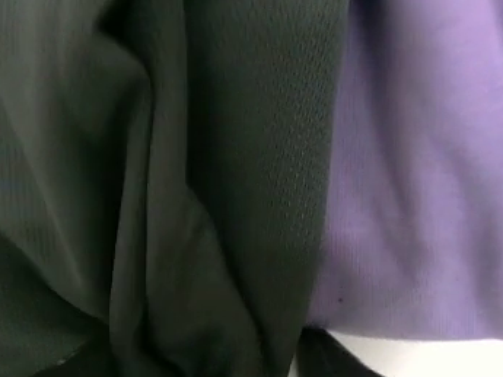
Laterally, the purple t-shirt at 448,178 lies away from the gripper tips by 46 mm to the right.
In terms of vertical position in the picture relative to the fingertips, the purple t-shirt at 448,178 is further up.
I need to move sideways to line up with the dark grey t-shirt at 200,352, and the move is 2 mm to the left.
